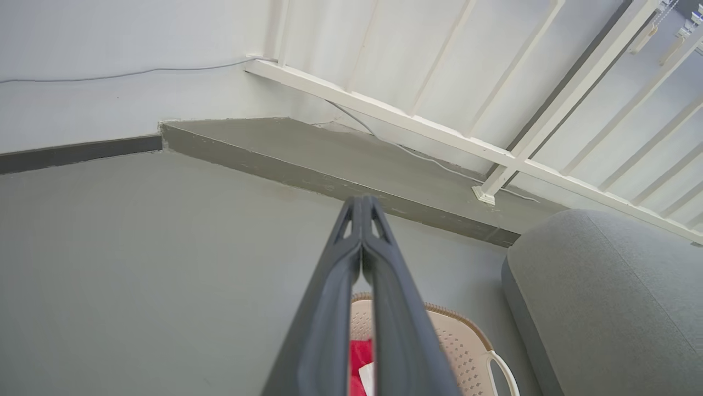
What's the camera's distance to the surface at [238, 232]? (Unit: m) 0.59 m
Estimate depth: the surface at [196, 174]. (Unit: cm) 67 cm
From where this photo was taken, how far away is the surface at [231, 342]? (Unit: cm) 44 cm
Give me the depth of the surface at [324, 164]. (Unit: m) 0.76 m
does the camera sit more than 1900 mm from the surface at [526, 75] no
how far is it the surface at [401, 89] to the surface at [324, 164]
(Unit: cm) 42 cm
